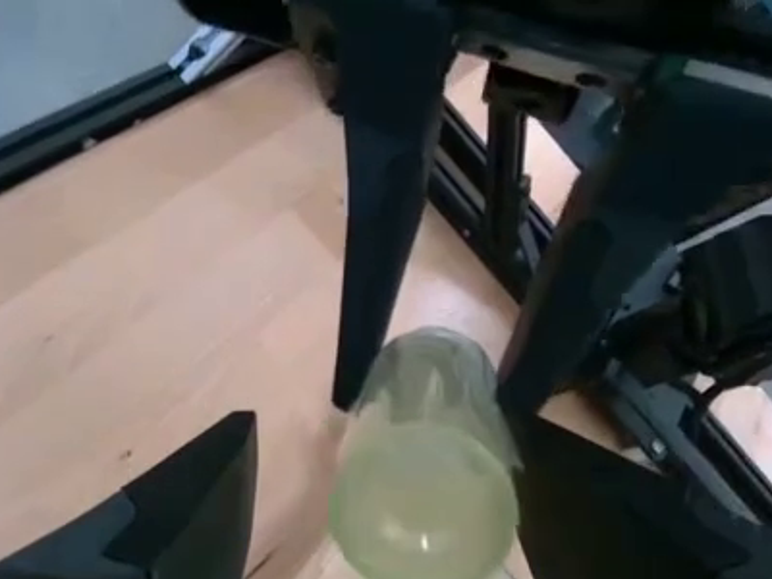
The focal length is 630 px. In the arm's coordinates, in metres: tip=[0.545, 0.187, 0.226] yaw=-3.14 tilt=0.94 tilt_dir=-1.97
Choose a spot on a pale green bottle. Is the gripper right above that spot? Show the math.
Pale green bottle: pixel (421, 500)
Where the gripper would land: (371, 453)
Offset right in the image: about -0.009 m (measured parallel to the ground, though from here the point appears right of the landing spot)
Offset up in the image: about -0.014 m
Image right, in the arm's axes = (cos(yaw), sin(yaw)) = (cos(-3.14), sin(-3.14)) = (-1.000, -0.002)
Image up, in the arm's axes = (-sin(yaw), cos(yaw)) = (0.002, -1.000)
Move = offset right * image right + offset up * image up = -0.009 * (-1.000, -0.002) + (-0.014) * (0.002, -1.000) = (0.009, 0.014) m
New position = tip + move = (0.545, 0.187) + (0.009, 0.014) = (0.554, 0.201) m
Distance to move = sqrt(0.009^2 + 0.014^2) = 0.017 m
Lined up (within 0.02 m)? 0.017 < 0.02, so yes
